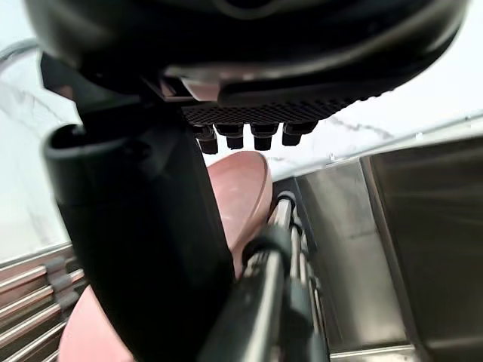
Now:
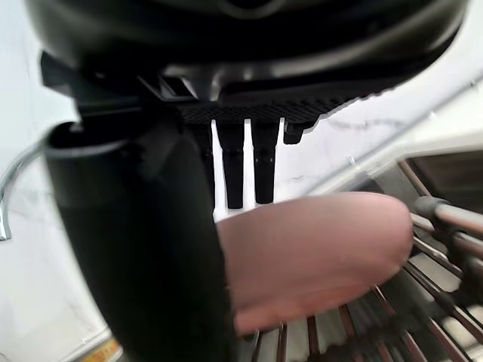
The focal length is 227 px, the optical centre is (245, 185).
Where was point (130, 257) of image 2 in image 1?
on the gripper
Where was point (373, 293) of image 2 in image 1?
hidden
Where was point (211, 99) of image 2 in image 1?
on the gripper
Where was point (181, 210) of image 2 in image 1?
on the gripper
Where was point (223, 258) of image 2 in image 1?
on the gripper
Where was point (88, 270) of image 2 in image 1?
on the gripper
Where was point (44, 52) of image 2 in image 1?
on the gripper
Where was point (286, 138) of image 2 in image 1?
on the gripper
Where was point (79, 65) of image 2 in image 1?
on the gripper
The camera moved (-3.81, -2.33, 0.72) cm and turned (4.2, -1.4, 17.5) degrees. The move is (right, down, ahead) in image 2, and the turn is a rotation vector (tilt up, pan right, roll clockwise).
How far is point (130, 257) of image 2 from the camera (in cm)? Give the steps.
Match in image 1: it moves with the camera, so can't triangulate
Depth ≈ 5.2 cm
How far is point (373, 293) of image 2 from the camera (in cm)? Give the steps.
Match in image 1: hidden, so can't triangulate
Depth ≈ 14.6 cm
